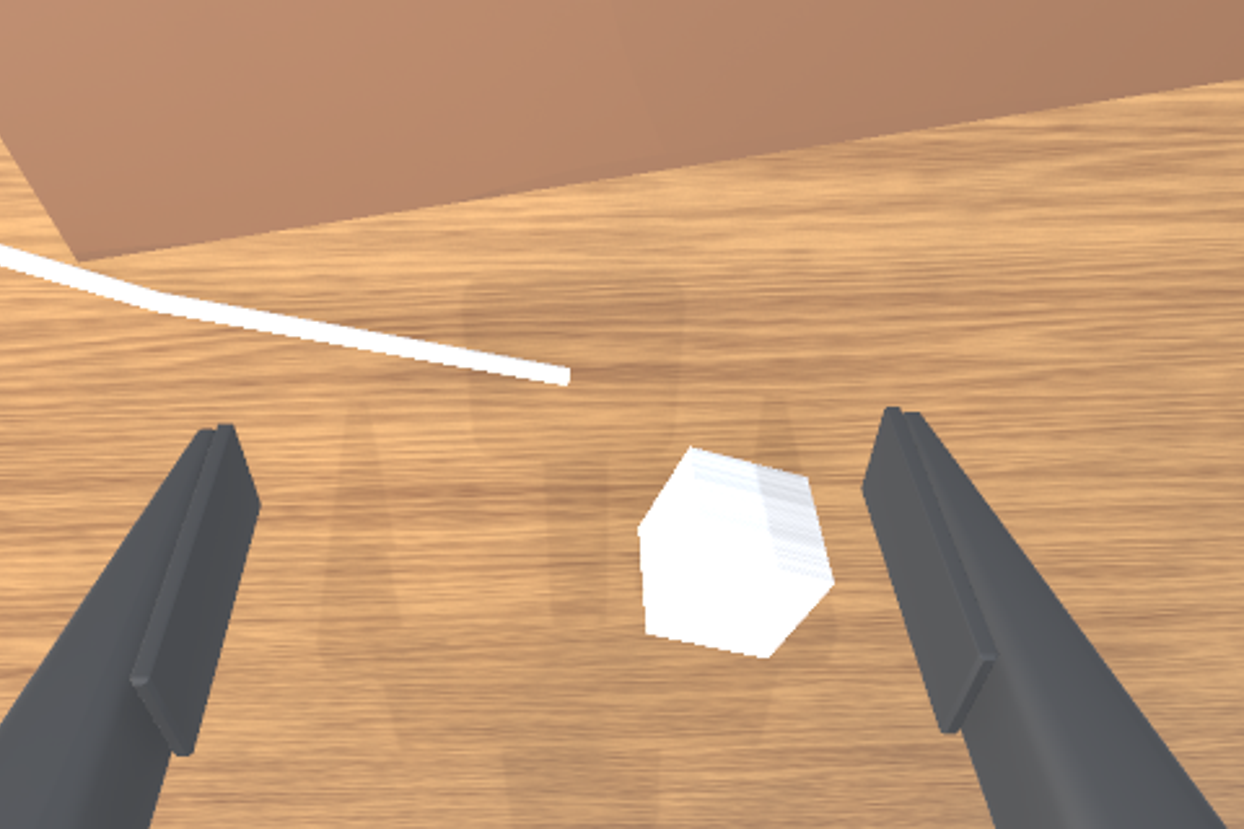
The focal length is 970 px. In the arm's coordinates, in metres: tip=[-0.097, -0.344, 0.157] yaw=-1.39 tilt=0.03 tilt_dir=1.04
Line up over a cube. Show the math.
Cube: pixel (732, 555)
Spot straight below the gripper: (562, 200)
Error right in the picture ≈ 0.036 m
Error up in the picture ≈ -0.071 m
Picture right, in the arm's axes = (cos(yaw), sin(yaw)) = (cos(-1.39), sin(-1.39)) = (0.180, -0.984)
Picture up, in the arm's axes = (-sin(yaw), cos(yaw)) = (0.984, 0.180)
Move = error right × picture right + error up × picture up = 0.036 × (0.180, -0.984) + (-0.071) × (0.984, 0.180) = (-0.063, -0.048) m
New position = tip + move = (-0.097, -0.344) + (-0.063, -0.048) = (-0.160, -0.392) m
Length of the move = √((-0.063)² + (-0.048)²) = 0.079 m
Lined up before moving (within 0.02 m)? 0.079 ≥ 0.02, so no
